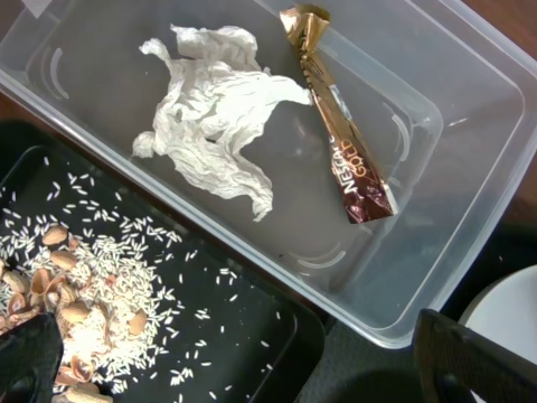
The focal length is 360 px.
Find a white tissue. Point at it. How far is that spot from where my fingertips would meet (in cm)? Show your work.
Where the fingertips would meet: pixel (236, 331), depth: about 9.5 cm
White tissue: pixel (215, 108), depth: about 24.6 cm
Ahead = object depth - fingertip depth = 24.6 - 9.5 = 15.1 cm
Right of the fingertips: about -1.6 cm
Down from the fingertips: about -9.8 cm
Total distance = sqrt(ahead^2 + right^2 + down^2) = sqrt(15.1^2 + (-1.6)^2 + (-9.8)^2) = 18.1 cm
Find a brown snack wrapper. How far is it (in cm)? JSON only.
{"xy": [369, 203], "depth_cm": 27.1}
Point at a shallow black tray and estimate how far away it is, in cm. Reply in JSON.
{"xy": [5, 166], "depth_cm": 26.7}
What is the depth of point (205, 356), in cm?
27.7
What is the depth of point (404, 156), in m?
0.302
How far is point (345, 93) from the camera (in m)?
0.300
